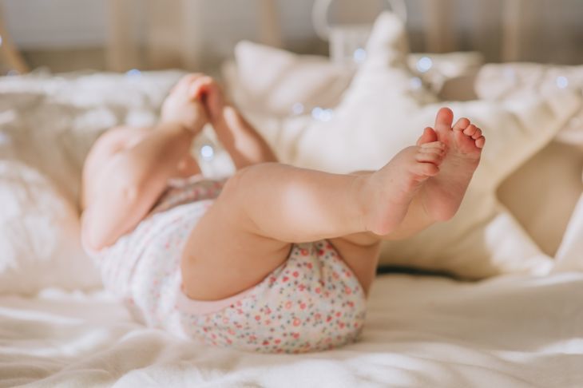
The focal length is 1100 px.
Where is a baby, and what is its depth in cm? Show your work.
Position in the image: (257, 224)
Opposite edges: (81, 231), (455, 211)
Span in pixels = √((455 - 81)² + (231 - 211)²) = 375 px
Physical span ≈ 41.0 cm
Distance from the camera = focal length × physical span / span in pixels = 1100 × 41.0 / 375 = 120.3 cm
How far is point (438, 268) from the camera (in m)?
1.541
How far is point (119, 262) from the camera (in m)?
1.382
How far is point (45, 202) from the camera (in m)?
1.491
